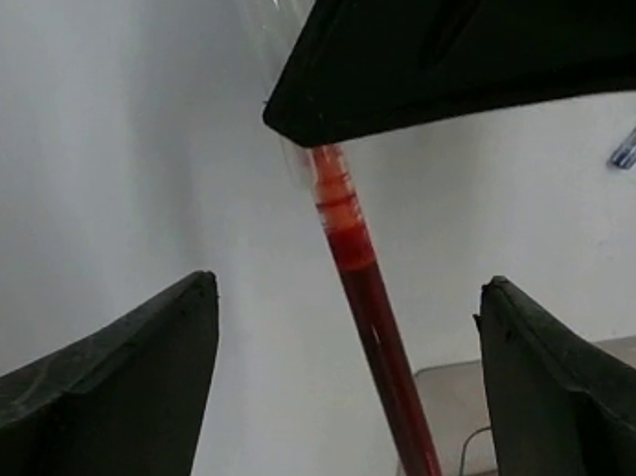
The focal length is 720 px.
1. When you look at this picture and think about how far things are from the camera, which would you say is nearer, point <182, 144> or point <311, 85>?
point <311, 85>
2. Which is at a greater distance from the camera, point <67, 116> or point <342, 313>?
point <342, 313>
3. In terms of distance to the camera, which is greater: point <326, 146> or point <449, 204>?
point <449, 204>
4. depth of point <425, 362>
[m] Digits only.
0.387
